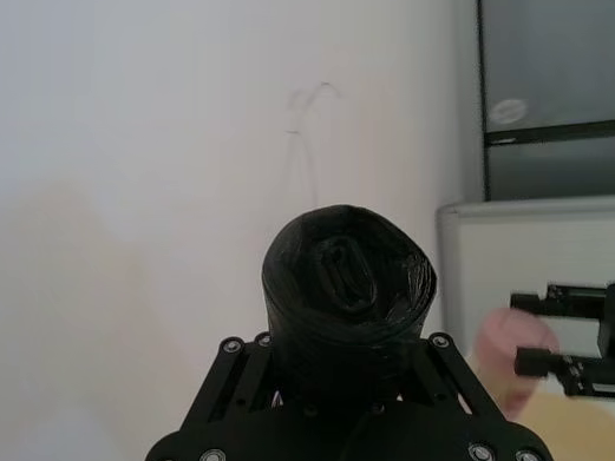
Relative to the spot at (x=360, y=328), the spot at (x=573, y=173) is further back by 91.8 centimetres.
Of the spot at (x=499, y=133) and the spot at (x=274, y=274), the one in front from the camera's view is the spot at (x=274, y=274).
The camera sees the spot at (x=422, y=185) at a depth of 69.3 centimetres.
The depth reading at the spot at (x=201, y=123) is 25.5 centimetres.
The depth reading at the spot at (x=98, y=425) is 21.1 centimetres.
